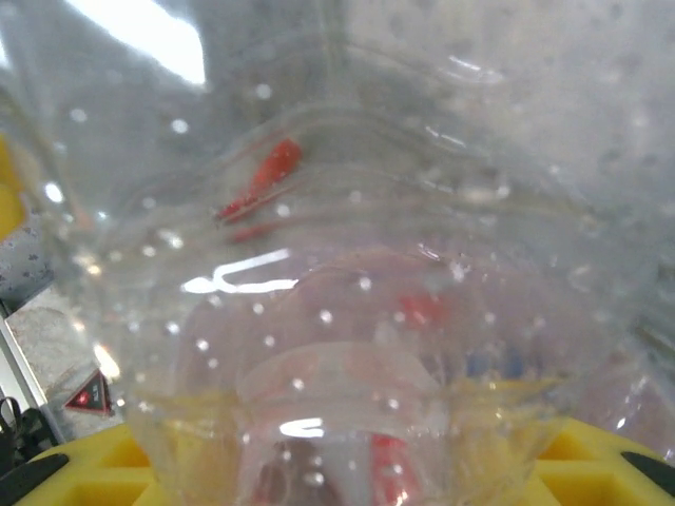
(1) Estimate the camera's range to the spot at (60,326).
(a) 1817 mm (b) 3203 mm (c) 1030 mm (d) 584 mm
Solution: (d) 584 mm
(2) The spot at (74,345) is less than 1200 mm from camera, true?
(a) No (b) Yes
Solution: (b) Yes
(3) Find the distance between the spot at (44,270) and the camera.
(a) 661 mm (b) 2951 mm (c) 1396 mm (d) 6236 mm
Solution: (a) 661 mm
(4) Which is further into the scene, the spot at (16,252) or the spot at (2,172)?
(a) the spot at (2,172) (b) the spot at (16,252)
Solution: (b) the spot at (16,252)
(5) How far off is the spot at (62,415) from whoever took this picture?
(a) 517 mm (b) 1000 mm
Solution: (a) 517 mm
(6) Looking at this photo, what's the depth of the spot at (22,401)?
(a) 757 mm (b) 537 mm
Solution: (b) 537 mm
